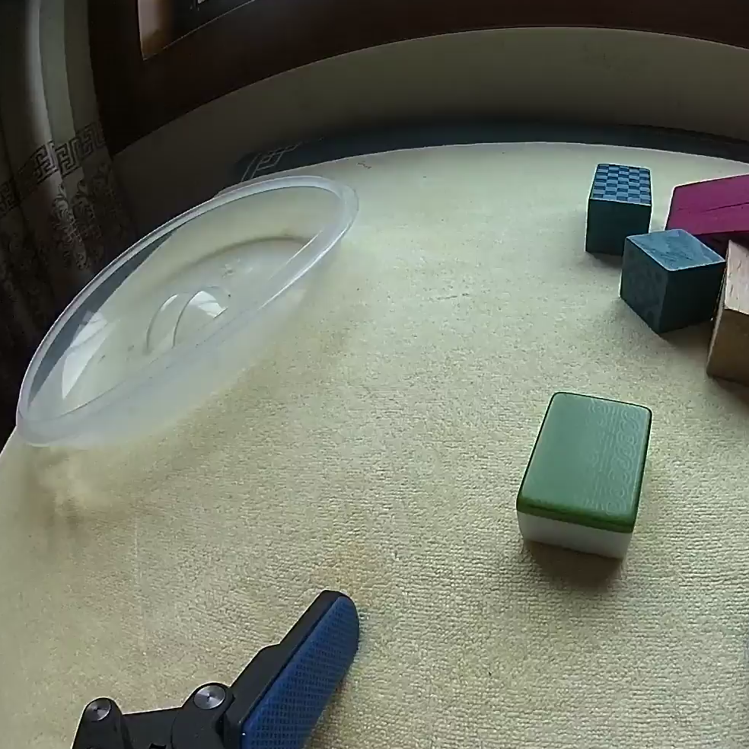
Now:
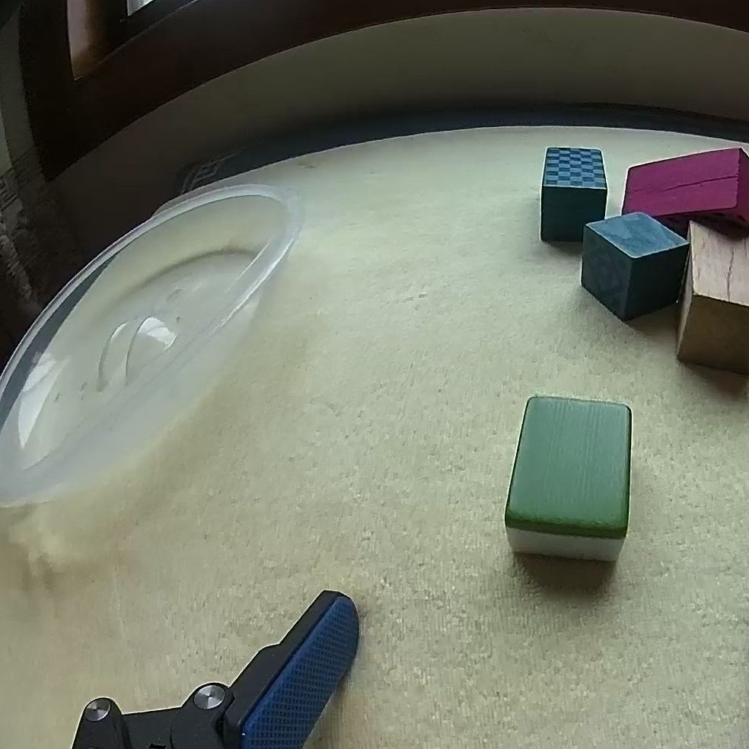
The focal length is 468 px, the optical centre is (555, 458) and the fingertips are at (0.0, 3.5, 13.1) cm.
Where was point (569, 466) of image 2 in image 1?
[584, 459]
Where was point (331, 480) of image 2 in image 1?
[357, 457]
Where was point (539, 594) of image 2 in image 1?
[544, 582]
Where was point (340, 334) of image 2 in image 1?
[381, 326]
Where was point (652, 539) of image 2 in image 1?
[662, 541]
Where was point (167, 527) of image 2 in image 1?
[194, 485]
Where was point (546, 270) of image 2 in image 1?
[587, 280]
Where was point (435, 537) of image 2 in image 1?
[450, 518]
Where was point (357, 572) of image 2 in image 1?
[370, 544]
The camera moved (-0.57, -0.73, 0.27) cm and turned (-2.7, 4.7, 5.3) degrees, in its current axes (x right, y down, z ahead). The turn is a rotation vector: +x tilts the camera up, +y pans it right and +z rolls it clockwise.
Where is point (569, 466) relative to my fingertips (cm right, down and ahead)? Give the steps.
Same point in image 1: (584, 459)
Lens distortion: small
Without the rotation = (584, 459) rotated by (2.7, -4.7, -5.3) degrees = (545, 436)
Shift in y = 436 − 466 = -30 px
Pixels from centre = 436 − 458 = -22 px
Depth = (focal length × move down − pixels from centre × move ahead) ÷ shift = (468 × (-0.73) − (-22) × 0.27) ÷ (-30) = (-341.64 − (-5.94)) ÷ (-30) = -335.7 ÷ (-30) = 11.2 cm
Right of the camera = (x − centre x) × depth ÷ focal length = (569 − 555) × 11.2 ÷ 468 = 0.3 cm
Down from the camera = (y − centre y) × depth ÷ focal length = (466 − 458) × 11.2 ÷ 468 = 0.2 cm
From the fingertips = (right, down, depth) − fingertips = (0.3, 0.2, 11.2) − (0.0, 3.5, 13.1) = (0.3, -3.3, -1.9) cm
Between the fingers? no
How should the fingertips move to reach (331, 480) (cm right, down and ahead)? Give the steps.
Same point in image 1: (357, 457)
Lens distortion: large, but it mostly cancels out here
Without the rotation = (357, 457) rotated by (2.7, -4.7, -5.3) degrees = (310, 455)
Shift in y = 455 − 480 = -25 px
Pixels from centre = 455 − 458 = -3 px
Depth = (focal length × move down − pixels from centre × move ahead) ÷ shift = (468 × (-0.73) − (-3) × 0.27) ÷ (-25) = (-341.64 − (-0.81)) ÷ (-25) = -340.83 ÷ (-25) = 13.6 cm
Right of the camera ≈ -7.1 cm
Down from the camera ≈ 0.7 cm
From the fingertips = (right, down, depth) − fingertips = (-7.1, 0.7, 13.6) − (0.0, 3.5, 13.1) = (-7.1, -2.8, 0.5) cm
Between the fingers? no
